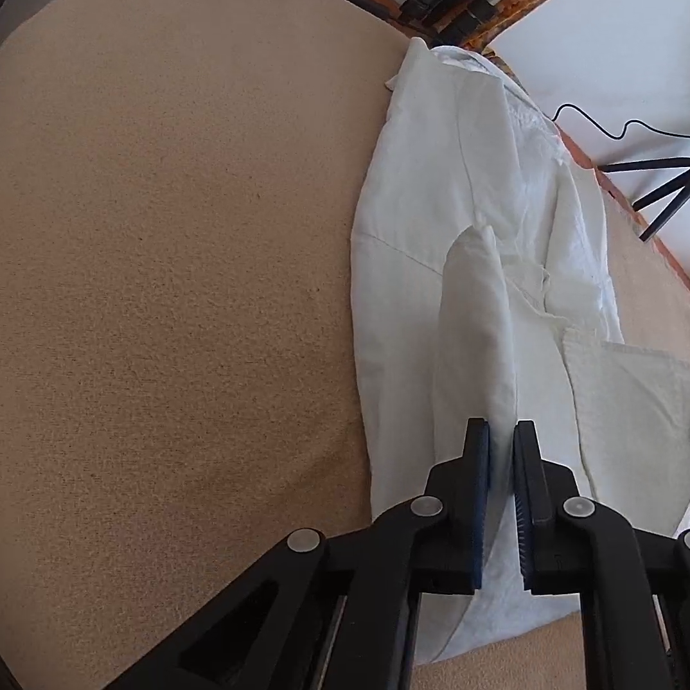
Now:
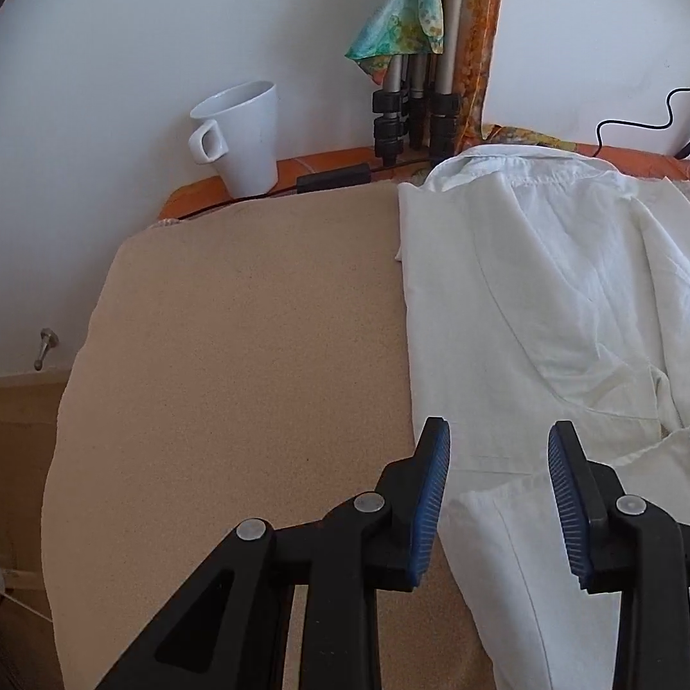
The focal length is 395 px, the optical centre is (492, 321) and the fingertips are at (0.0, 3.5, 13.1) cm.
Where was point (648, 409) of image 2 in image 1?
[534, 289]
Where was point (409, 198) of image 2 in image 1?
[421, 51]
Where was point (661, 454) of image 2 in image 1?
[544, 323]
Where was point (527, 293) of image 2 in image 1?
[489, 162]
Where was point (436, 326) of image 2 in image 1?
[409, 142]
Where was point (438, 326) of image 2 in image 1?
[411, 143]
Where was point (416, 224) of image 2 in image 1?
[419, 70]
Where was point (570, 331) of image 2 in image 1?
[509, 205]
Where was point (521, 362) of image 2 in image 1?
[466, 198]
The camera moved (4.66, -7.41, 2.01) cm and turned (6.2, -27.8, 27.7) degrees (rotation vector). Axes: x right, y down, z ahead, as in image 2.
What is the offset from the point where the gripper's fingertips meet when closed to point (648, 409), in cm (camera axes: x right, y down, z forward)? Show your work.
In image 1: (534, 289)
Lens distortion: small
Without the rotation = (534, 289) rotated by (-6.2, 27.8, -27.7) degrees = (733, 259)
Disparity in y = 259 - 409 = -150 px
Pixels from centre = 259 - 321 = -62 px
Depth = (focal length · move down - pixels from centre · move ahead) / disparity = (395 · (-7.41) - (-62) · 2.01) / (-150) = (-2926.95 - (-124.62)) / (-150) = -2802.33 / (-150) = 18.7 cm
Right of the camera ≈ 7.9 cm
Down from the camera ≈ 4.5 cm
Offset = (right, down, depth) - fingertips = (7.9, 4.5, 18.7) - (0.0, 3.5, 13.1) = (7.9, 1.0, 5.6) cm
Between the fingers? no
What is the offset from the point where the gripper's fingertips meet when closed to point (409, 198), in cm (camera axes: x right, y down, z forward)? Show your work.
In image 1: (421, 51)
Lens distortion: too large to triangulate
Depth by eye ≈ 27.3 cm
Right of the camera ≈ -6.1 cm
Down from the camera ≈ -8.9 cm
Offset = (right, down, depth) - fingertips = (-6.1, -8.9, 27.3) - (0.0, 3.5, 13.1) = (-6.1, -12.4, 14.2) cm
Between the fingers? no
